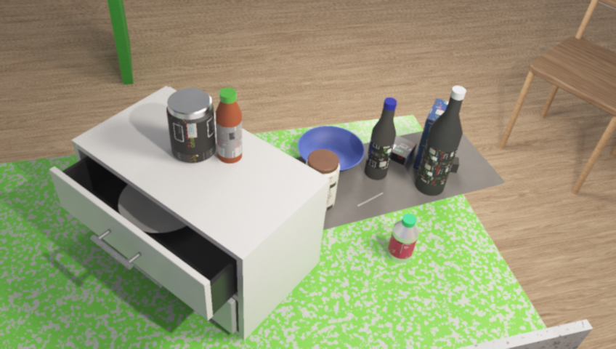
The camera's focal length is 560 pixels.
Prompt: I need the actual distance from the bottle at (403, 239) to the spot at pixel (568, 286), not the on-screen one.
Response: Measured in 3D, the distance from the bottle at (403, 239) to the spot at pixel (568, 286) is 1.23m.

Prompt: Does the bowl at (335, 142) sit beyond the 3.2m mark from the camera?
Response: no

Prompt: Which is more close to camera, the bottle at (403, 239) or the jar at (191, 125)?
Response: Between the bottle at (403, 239) and the jar at (191, 125), the lens is nearest to the jar.

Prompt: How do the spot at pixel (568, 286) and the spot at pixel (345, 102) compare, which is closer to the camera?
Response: Of the spot at pixel (568, 286) and the spot at pixel (345, 102), the shallower in depth is the spot at pixel (568, 286).

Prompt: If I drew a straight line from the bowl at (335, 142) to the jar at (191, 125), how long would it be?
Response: The Euclidean distance from the bowl at (335, 142) to the jar at (191, 125) measures 0.60m.

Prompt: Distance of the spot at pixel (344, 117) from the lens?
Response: The range from the camera to the spot at pixel (344, 117) is 2.77m.

